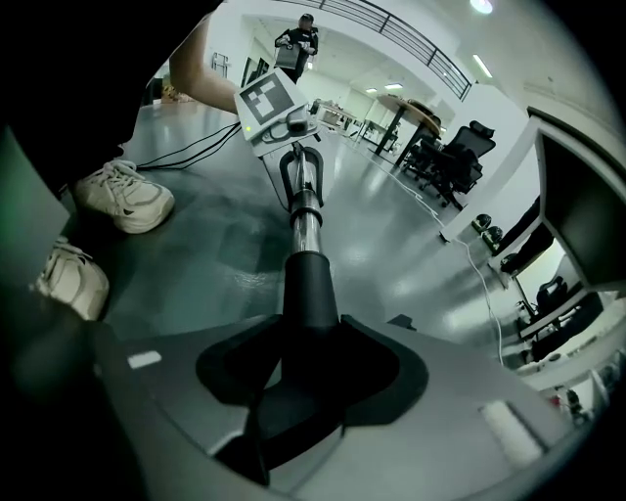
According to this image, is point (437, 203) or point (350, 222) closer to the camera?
point (350, 222)

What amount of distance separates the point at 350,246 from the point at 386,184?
0.687 metres

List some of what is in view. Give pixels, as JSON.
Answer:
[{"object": "nozzle", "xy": [308, 289]}]

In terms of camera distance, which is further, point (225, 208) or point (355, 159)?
point (355, 159)

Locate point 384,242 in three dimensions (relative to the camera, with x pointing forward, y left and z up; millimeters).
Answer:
(369, -192, 9)

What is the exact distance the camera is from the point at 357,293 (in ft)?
0.789

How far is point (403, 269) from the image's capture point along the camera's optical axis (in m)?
0.322

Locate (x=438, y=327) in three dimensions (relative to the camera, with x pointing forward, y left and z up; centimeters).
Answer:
(24.0, -27.5, -17.9)

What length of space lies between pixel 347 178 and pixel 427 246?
418 mm

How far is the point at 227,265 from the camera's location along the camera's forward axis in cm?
19.7

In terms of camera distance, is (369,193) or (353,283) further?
(369,193)

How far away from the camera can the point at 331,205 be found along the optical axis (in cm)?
39.8

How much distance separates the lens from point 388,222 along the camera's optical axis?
45.3 cm

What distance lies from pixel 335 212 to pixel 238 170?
297 mm

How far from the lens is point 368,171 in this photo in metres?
0.818

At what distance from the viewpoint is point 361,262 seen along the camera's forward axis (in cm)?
29.1

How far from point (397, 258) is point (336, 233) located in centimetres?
17.0

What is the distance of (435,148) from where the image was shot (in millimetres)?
1058
